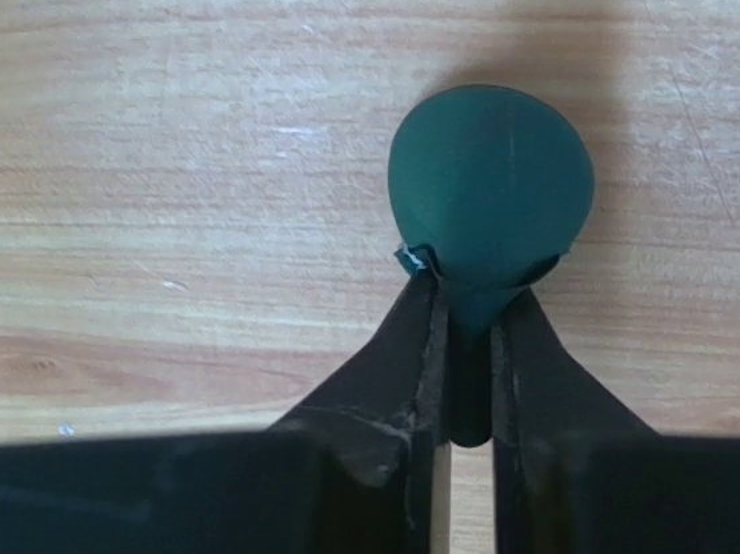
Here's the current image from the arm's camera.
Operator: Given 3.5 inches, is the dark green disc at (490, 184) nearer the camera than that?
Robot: no
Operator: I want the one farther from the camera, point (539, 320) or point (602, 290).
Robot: point (602, 290)
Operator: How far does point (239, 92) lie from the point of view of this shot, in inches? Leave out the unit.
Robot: 5.6
